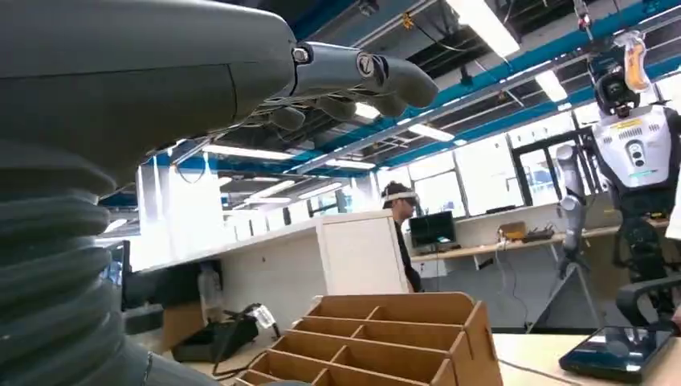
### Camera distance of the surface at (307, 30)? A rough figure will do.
2.7 meters

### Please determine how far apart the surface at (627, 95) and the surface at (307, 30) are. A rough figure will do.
2.1 meters

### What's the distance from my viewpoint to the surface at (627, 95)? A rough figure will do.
1.7 meters

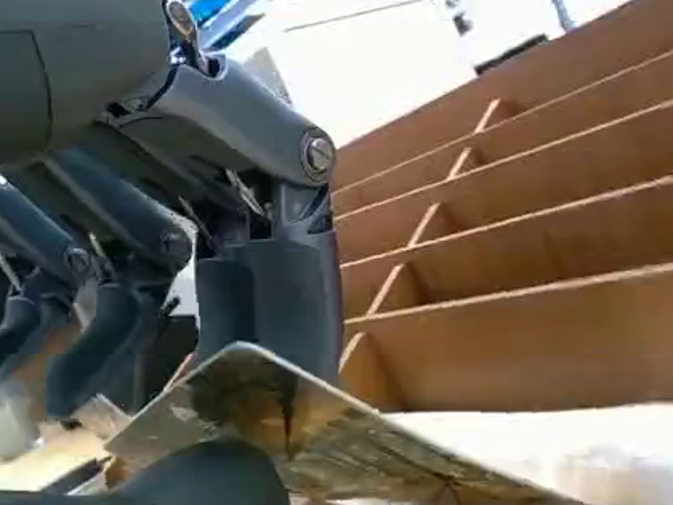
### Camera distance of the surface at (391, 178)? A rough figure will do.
0.3 meters

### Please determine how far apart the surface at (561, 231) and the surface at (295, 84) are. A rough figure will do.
0.3 meters

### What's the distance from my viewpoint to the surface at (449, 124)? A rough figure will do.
0.3 meters

